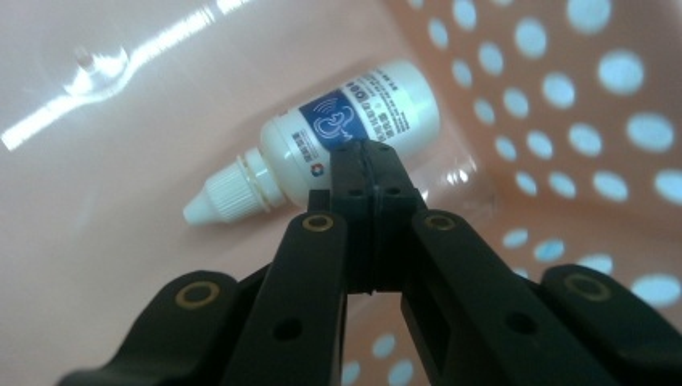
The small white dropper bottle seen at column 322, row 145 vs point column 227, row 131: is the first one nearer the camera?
Yes.
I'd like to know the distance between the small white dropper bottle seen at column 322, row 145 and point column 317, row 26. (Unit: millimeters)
That's roughly 53 millimeters.
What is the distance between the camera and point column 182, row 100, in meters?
About 0.120 meters from the camera.
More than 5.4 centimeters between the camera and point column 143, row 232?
Yes.
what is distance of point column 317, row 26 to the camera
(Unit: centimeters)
12.5 centimeters or so.
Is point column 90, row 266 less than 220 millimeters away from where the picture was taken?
Yes.
